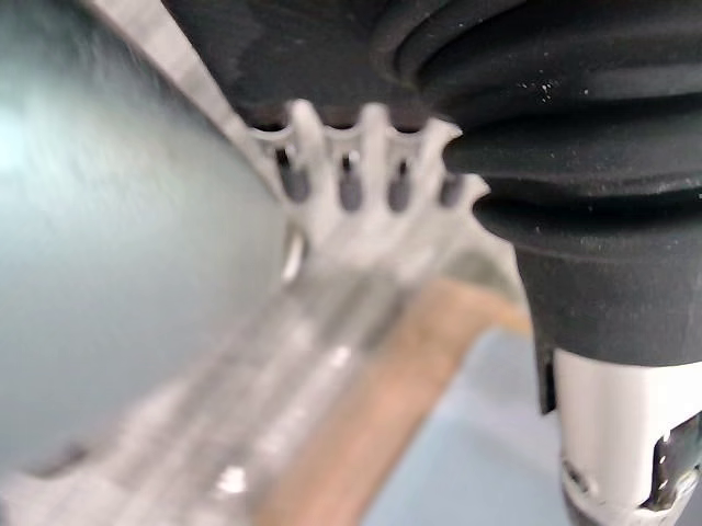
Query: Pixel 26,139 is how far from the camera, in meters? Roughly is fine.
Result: 0.08 m
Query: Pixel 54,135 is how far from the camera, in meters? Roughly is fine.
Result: 0.08 m
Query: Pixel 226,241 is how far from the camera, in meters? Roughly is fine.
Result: 0.13 m
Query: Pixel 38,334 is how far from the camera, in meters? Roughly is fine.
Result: 0.09 m
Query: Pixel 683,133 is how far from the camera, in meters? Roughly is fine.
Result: 0.04 m
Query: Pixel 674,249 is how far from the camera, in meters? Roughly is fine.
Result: 0.05 m
